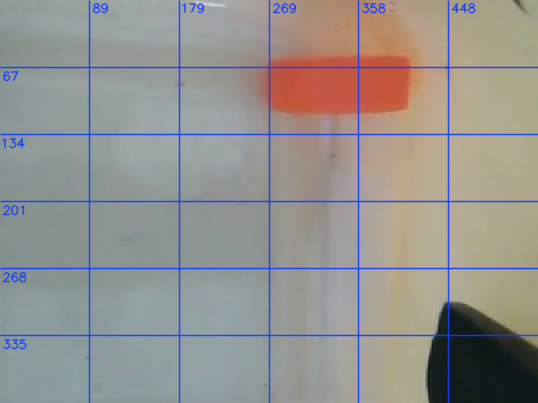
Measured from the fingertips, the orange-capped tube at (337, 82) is 74 mm away.
